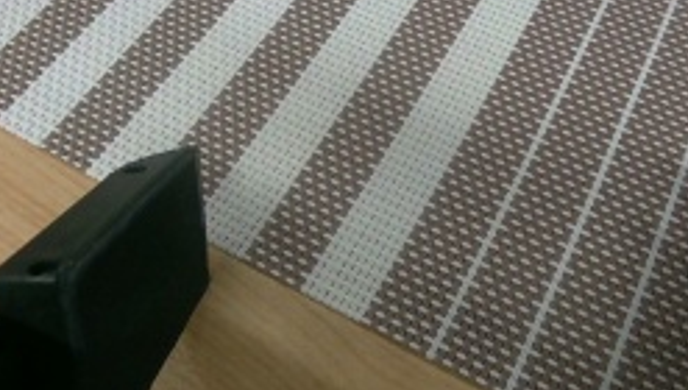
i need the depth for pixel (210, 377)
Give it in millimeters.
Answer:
98 millimeters
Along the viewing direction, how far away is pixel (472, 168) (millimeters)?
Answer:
108 millimeters
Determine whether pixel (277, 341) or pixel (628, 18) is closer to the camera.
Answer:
Pixel (277, 341)
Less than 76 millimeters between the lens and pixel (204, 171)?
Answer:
No
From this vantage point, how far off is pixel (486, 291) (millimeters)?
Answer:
99 millimeters
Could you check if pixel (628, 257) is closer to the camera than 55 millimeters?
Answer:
No
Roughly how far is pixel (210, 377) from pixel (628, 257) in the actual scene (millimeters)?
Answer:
71 millimeters
